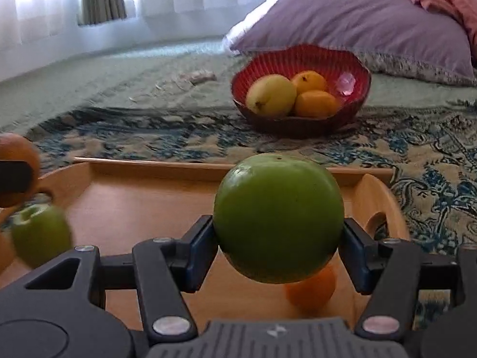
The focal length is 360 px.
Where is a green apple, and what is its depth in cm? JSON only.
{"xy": [278, 215], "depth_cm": 11.6}
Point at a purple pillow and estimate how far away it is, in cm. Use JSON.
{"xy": [360, 27], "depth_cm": 85.1}
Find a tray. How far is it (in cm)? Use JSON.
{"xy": [148, 200], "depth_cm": 34.7}
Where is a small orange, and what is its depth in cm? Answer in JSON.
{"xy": [314, 289], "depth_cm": 20.8}
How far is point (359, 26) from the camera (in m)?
0.854
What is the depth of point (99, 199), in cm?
35.0
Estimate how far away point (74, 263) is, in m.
0.076
